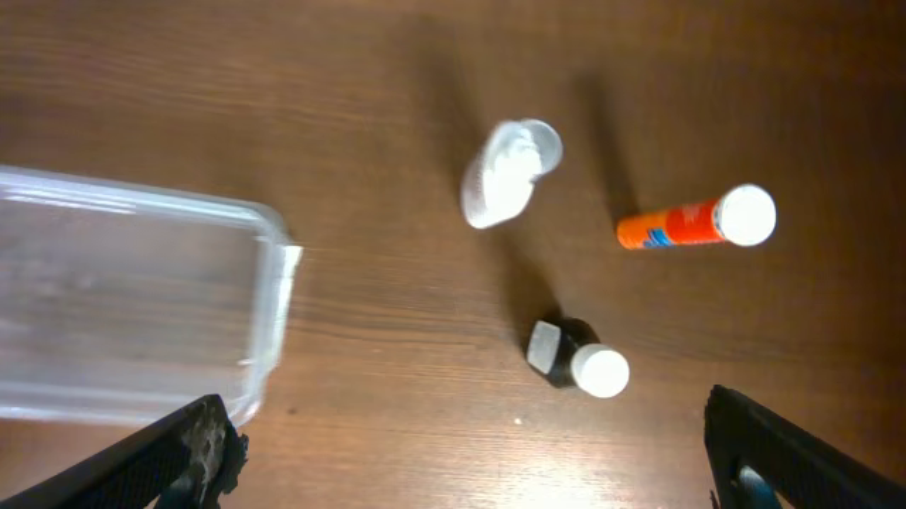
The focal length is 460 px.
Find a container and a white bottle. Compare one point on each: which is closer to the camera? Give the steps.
Container: at (146, 269), depth ~ 35.1 cm
White bottle: at (520, 156), depth ~ 25.8 cm
Comparison: 25.8 < 35.1
Answer: white bottle
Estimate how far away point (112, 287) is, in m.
0.348
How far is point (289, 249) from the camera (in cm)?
36.2
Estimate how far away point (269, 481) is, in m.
0.358
